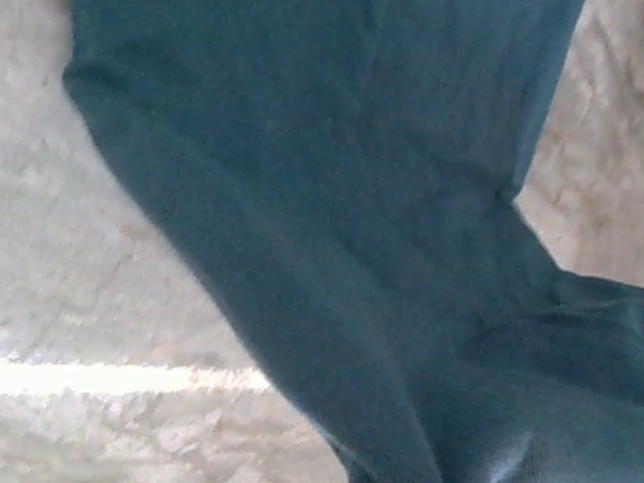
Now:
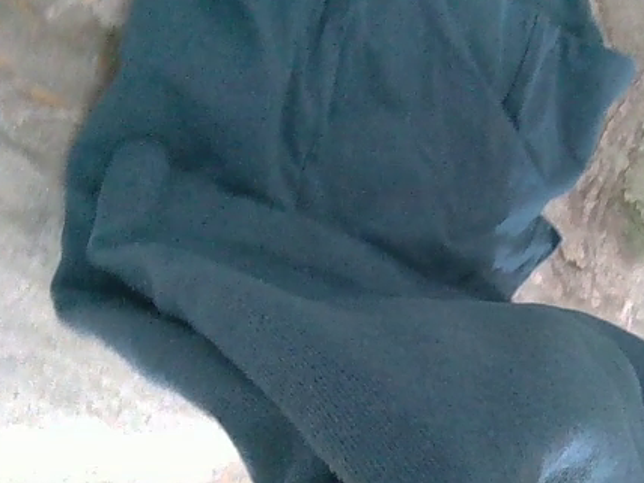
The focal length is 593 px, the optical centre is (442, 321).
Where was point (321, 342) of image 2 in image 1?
moved
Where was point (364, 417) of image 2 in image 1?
moved
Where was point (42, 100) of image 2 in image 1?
out of view
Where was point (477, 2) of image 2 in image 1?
out of view
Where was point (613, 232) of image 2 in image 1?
out of view
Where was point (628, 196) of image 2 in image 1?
out of view
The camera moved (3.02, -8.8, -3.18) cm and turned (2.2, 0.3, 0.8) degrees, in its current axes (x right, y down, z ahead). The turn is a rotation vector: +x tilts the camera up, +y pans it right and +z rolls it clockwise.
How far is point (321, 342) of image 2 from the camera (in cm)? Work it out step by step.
In image 1: it moved, so can't triangulate
Estimated depth ≈ 9.4 cm
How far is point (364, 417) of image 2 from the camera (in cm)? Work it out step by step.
In image 1: it moved, so can't triangulate
Estimated depth ≈ 8.2 cm
